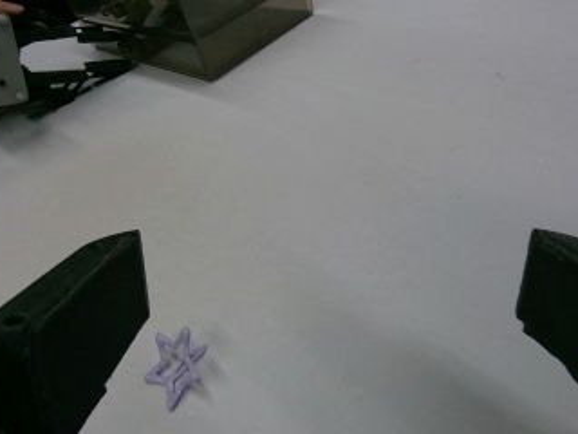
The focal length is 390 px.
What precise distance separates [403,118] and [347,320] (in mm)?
135

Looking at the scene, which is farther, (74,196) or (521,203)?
(74,196)

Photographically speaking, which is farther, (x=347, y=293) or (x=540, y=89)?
(x=540, y=89)

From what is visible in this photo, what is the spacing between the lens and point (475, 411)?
120 millimetres

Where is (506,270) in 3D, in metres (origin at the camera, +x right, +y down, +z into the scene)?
(0.084, 0.021, 0.150)

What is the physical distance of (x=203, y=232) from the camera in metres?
0.205

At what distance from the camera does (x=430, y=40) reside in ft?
0.950

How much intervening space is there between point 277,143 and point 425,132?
0.088 m

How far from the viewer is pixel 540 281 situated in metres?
0.080

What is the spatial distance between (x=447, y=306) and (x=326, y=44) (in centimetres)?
25.7

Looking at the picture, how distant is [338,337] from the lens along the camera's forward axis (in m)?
0.148

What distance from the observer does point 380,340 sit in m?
0.143

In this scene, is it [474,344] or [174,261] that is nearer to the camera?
[474,344]

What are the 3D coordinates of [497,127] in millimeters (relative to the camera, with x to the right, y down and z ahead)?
(112, -48, 207)

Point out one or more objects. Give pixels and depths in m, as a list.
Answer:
- box (221, 31): 0.310 m

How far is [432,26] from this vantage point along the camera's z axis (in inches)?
12.05

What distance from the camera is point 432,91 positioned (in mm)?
244

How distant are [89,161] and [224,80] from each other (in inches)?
4.84
